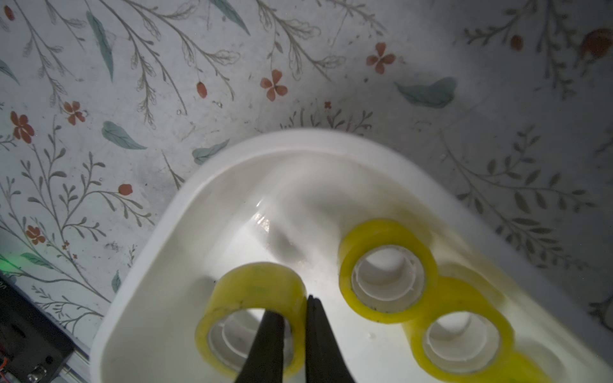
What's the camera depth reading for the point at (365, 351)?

approx. 14.3cm

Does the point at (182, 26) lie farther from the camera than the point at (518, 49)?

yes

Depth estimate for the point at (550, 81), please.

approx. 9.7cm

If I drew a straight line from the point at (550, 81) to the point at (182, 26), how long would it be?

approx. 18.3cm

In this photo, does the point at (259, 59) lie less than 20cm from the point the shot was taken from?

yes

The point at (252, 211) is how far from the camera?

approx. 13.2cm

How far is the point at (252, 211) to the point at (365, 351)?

approx. 11.5cm

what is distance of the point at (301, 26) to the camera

approx. 10.8cm

